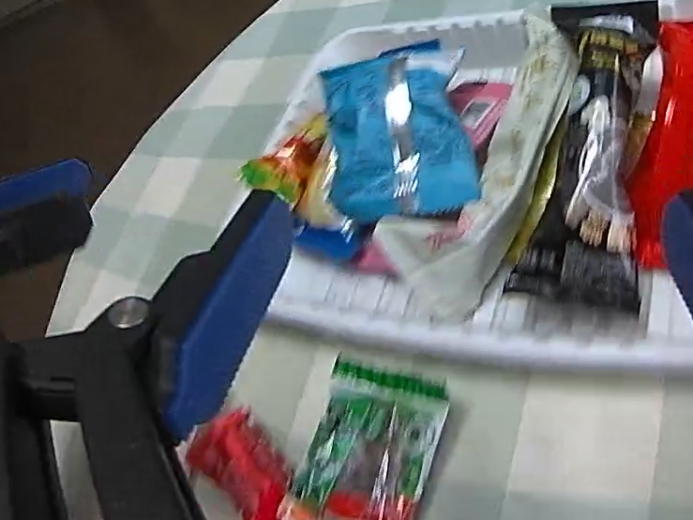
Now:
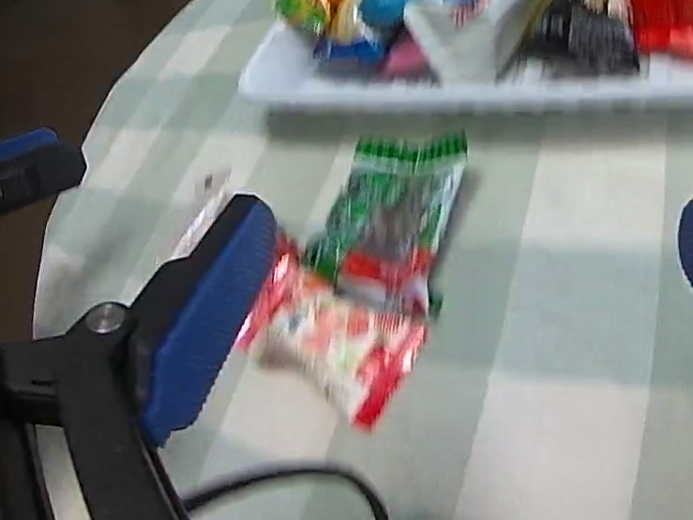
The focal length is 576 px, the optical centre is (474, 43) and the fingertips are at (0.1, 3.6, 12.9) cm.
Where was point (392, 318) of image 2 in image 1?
out of view
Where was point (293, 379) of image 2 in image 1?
out of view
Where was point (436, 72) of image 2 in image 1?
[413, 290]
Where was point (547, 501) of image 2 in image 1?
out of view
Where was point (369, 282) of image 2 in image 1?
out of view
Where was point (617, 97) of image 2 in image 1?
[610, 360]
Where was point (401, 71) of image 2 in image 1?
[378, 269]
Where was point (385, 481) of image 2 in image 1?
out of view
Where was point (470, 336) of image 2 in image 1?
out of view
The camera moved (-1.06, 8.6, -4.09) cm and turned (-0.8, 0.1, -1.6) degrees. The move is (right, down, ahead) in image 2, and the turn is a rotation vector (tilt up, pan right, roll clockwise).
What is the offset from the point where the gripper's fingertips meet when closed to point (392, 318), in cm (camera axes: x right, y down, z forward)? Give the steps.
In image 1: out of view, so can't triangulate
Depth ≈ 19.2 cm
Right of the camera ≈ -3.0 cm
Down from the camera ≈ 10.1 cm
From the fingertips = (right, down, depth) − fingertips = (-3.0, 10.1, 19.2) − (0.1, 3.6, 12.9) = (-3.1, 6.5, 6.3) cm
Between the fingers? no
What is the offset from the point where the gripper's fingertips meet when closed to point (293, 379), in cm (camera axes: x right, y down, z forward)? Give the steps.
In image 1: out of view, so can't triangulate
Depth ≈ 18.8 cm
Right of the camera ≈ -7.0 cm
Down from the camera ≈ 13.0 cm
From the fingertips = (right, down, depth) − fingertips = (-7.0, 13.0, 18.8) − (0.1, 3.6, 12.9) = (-7.1, 9.4, 5.9) cm
Between the fingers? no
